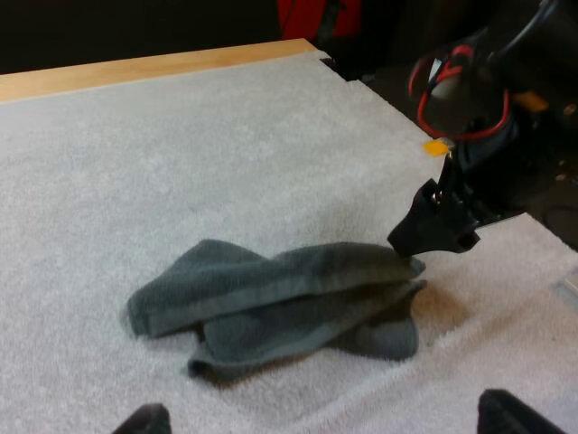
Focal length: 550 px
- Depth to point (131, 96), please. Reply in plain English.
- The distance from the camera to point (131, 96) is 70.0 cm.
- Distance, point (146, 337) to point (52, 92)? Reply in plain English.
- The real-world distance between point (146, 337) and point (52, 92) is approximately 36.1 cm.
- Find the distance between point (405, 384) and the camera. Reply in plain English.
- Point (405, 384) has a depth from the camera of 49.3 cm.
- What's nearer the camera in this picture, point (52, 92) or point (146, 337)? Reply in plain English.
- Between point (146, 337) and point (52, 92), the nearer to the camera turns out to be point (146, 337).
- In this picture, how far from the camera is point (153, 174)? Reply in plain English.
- Measured from the camera, point (153, 174) is 61.0 cm away.
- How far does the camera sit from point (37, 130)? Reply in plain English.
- Point (37, 130) appears at a camera distance of 60.5 cm.
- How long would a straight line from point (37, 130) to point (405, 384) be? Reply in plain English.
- Between point (37, 130) and point (405, 384), the distance is 46.6 cm.
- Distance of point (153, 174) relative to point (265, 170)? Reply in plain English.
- In the real scene, point (265, 170) and point (153, 174) are separated by 14.0 cm, point to point.
